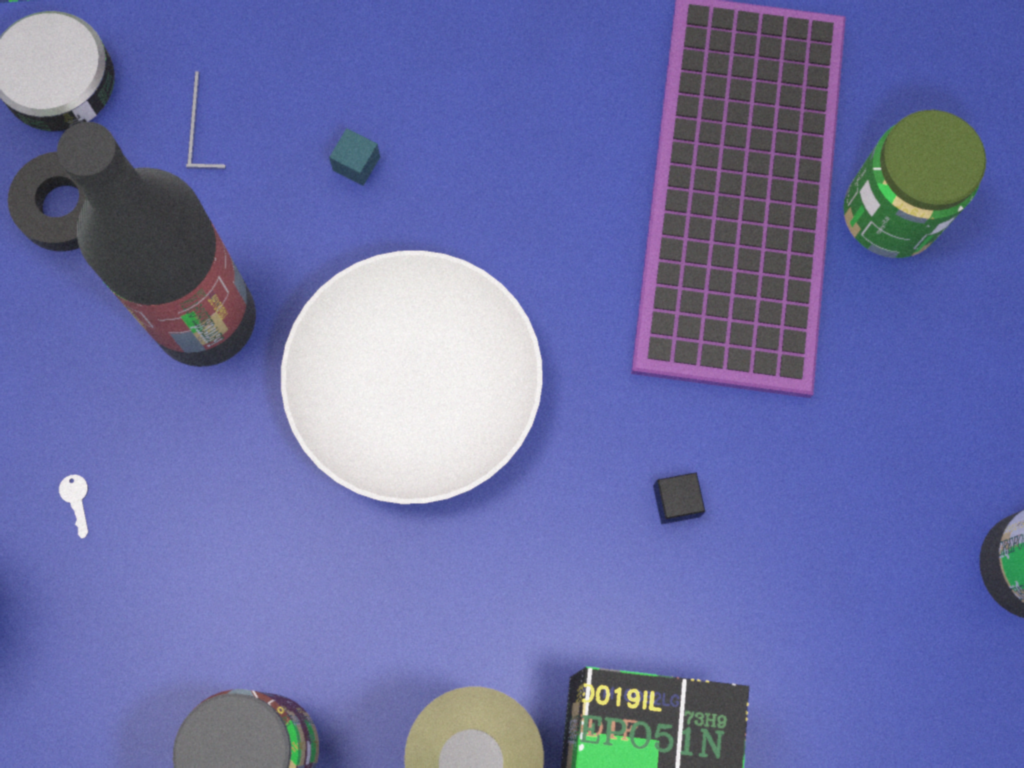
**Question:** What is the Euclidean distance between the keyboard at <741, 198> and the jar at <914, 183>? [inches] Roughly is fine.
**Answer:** 5

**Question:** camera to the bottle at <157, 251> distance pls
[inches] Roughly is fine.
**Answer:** 31

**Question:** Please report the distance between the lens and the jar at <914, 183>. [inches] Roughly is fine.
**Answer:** 36

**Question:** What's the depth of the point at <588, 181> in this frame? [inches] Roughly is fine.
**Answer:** 41

